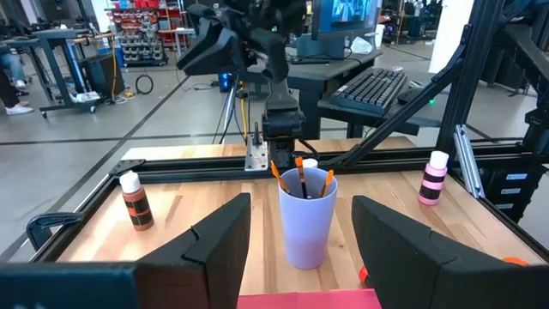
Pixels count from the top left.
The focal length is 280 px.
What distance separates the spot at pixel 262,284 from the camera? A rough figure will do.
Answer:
Estimated at 37 centimetres.
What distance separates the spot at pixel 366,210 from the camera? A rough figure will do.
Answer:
Estimated at 9 centimetres.
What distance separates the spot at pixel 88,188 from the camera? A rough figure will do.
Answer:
Estimated at 209 centimetres.
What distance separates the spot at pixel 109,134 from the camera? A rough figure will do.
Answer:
Estimated at 295 centimetres.
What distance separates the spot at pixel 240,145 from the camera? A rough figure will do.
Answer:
Estimated at 73 centimetres.
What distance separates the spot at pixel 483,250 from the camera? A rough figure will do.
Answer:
Estimated at 41 centimetres.
